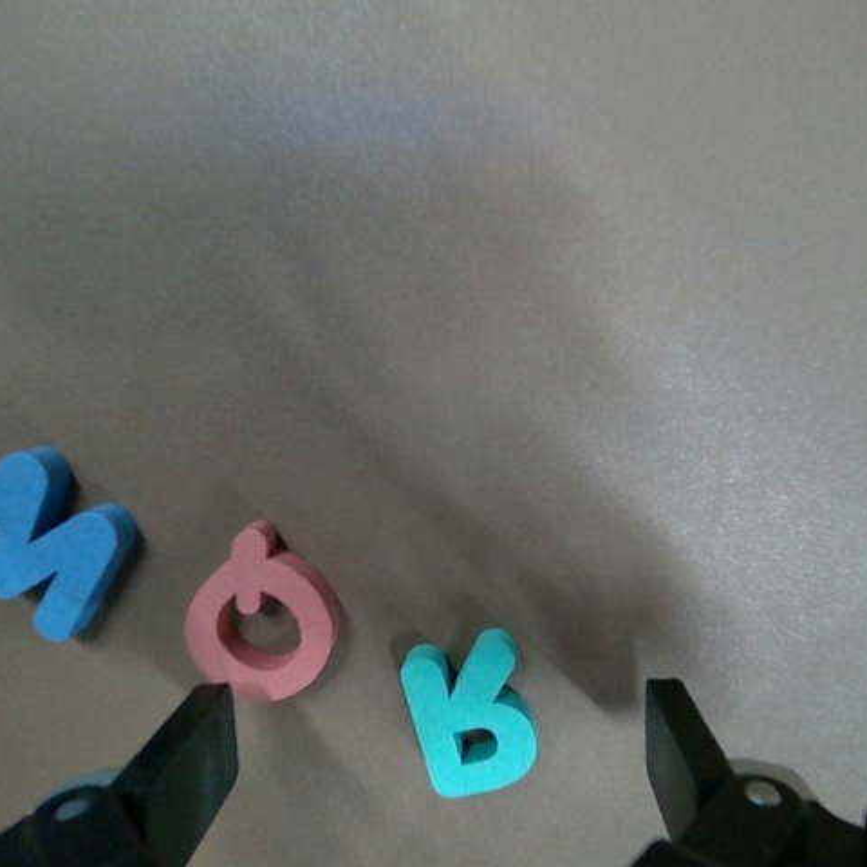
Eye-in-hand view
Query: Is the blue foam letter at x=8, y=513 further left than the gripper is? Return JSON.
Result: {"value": true}
